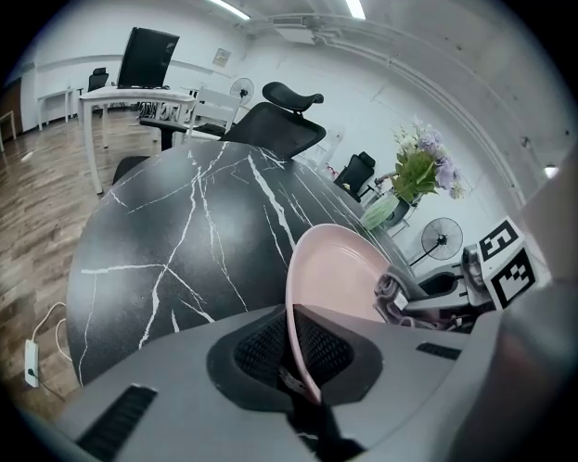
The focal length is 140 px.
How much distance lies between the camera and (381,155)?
2.112 m

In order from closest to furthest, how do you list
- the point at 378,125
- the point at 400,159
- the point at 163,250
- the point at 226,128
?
the point at 163,250
the point at 400,159
the point at 226,128
the point at 378,125

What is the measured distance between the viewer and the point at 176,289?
0.262 ft

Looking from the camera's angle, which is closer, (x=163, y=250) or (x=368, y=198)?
(x=163, y=250)

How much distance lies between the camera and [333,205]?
14.94 inches

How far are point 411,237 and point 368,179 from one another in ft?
4.494

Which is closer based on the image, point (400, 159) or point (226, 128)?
point (400, 159)

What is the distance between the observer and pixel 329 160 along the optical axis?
2.610 m

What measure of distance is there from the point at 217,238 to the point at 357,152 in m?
2.977

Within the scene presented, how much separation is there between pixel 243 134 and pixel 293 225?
72.6 centimetres

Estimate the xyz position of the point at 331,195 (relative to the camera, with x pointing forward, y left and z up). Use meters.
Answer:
(0.440, -0.139, 0.117)

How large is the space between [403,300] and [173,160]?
1.303 feet

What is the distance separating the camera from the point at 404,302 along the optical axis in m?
0.148

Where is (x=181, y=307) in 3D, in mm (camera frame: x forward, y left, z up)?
(74, 74, -52)

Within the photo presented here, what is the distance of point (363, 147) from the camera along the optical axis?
7.330 ft

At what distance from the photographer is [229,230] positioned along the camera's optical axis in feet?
0.468

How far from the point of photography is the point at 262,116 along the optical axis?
2.171 feet

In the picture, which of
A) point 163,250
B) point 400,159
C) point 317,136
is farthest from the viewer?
point 317,136

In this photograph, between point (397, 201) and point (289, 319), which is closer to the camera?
point (289, 319)

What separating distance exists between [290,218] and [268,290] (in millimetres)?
126

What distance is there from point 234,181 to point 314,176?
0.368 m

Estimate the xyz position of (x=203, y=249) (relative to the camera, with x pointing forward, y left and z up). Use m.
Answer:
(0.113, 0.076, -0.016)

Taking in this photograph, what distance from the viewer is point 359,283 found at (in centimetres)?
17.9
